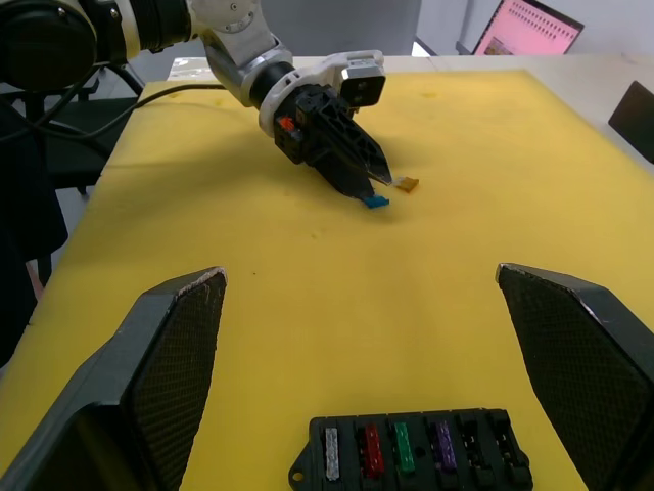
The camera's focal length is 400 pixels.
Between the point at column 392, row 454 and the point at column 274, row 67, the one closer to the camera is the point at column 392, row 454.
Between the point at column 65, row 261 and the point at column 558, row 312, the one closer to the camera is the point at column 558, row 312.
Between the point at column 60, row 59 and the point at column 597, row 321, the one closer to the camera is the point at column 597, row 321.
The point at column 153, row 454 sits 62 mm from the camera.
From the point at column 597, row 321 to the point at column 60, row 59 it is 331 mm.
